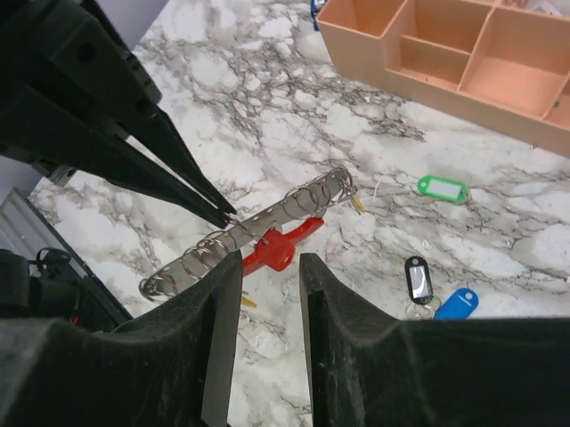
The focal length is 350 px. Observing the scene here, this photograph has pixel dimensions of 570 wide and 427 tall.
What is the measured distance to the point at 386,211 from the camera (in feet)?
1.246

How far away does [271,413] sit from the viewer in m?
0.361

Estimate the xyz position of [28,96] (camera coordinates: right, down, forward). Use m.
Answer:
(-0.084, -0.039, 0.112)

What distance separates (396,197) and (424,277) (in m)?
0.090

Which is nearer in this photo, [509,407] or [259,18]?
[509,407]

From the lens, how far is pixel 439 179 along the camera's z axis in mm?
366

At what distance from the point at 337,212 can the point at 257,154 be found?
13.9 cm

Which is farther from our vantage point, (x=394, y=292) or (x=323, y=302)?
(x=394, y=292)

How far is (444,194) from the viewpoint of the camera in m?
0.360

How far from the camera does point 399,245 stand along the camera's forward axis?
364 mm

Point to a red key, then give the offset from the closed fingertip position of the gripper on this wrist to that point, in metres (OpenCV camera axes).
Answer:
[272, 252], offset (-0.002, 0.005, 0.068)

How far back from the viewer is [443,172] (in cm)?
37.0

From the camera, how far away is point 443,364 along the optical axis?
32 mm

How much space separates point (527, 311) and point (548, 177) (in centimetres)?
13.0

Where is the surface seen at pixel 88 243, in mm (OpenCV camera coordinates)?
(-303, 43, 533)

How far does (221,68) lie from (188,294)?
513 millimetres

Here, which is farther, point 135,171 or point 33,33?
point 135,171

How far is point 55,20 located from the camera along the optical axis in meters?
0.112
